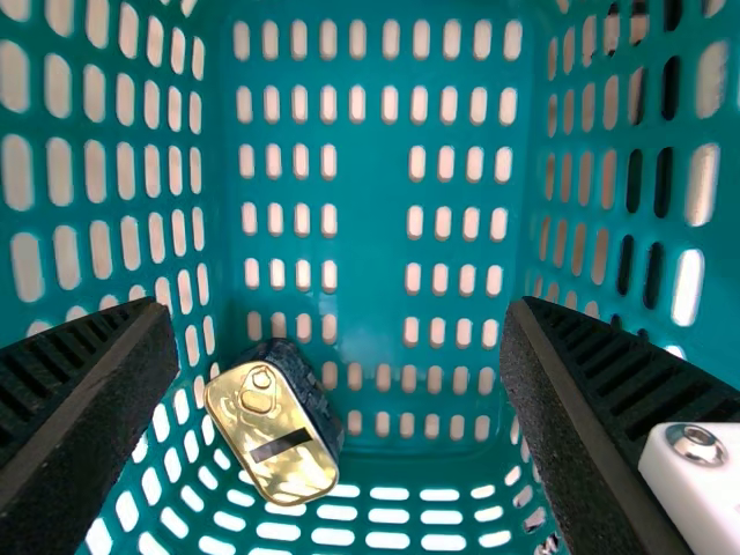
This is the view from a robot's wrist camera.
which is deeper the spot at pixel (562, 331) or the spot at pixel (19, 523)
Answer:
The spot at pixel (562, 331) is deeper.
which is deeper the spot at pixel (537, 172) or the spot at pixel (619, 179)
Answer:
The spot at pixel (537, 172) is deeper.
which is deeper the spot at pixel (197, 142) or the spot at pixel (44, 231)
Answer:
The spot at pixel (197, 142) is deeper.
